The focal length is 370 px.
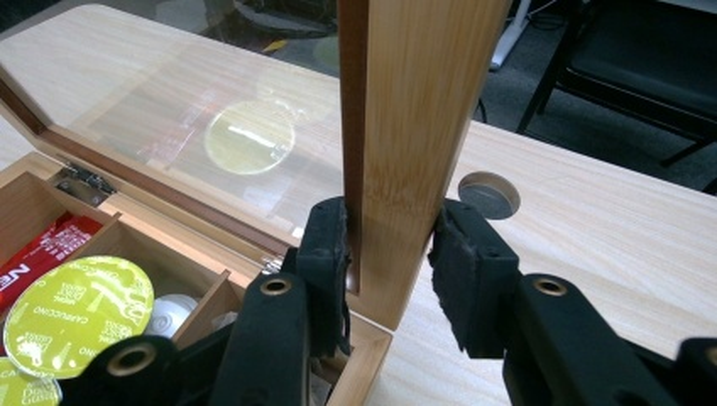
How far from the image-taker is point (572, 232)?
0.912ft

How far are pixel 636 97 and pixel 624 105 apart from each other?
0.029 metres

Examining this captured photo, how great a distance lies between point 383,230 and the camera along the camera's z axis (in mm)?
94

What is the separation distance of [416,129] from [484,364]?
19.6 cm

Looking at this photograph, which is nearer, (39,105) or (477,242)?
(477,242)

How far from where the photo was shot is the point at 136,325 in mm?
157

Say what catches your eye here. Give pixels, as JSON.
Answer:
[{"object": "glass-paned wooden lid", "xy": [418, 127]}]

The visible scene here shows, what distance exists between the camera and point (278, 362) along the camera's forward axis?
51mm

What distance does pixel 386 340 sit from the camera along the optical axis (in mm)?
151

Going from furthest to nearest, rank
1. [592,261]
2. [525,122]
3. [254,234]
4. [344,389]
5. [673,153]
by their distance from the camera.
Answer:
[673,153]
[525,122]
[592,261]
[254,234]
[344,389]

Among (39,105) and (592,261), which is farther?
(592,261)

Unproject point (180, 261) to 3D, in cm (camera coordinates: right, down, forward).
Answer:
(-8.7, 2.8, 18.1)

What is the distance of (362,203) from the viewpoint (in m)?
0.090

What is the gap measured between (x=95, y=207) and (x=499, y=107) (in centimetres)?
141.7

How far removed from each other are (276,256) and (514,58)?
1.728 meters

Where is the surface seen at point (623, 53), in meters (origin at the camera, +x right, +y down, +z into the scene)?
(0.604, -0.342, 0.825)

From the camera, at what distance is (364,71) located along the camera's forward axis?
0.066 metres

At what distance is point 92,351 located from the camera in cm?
14.8
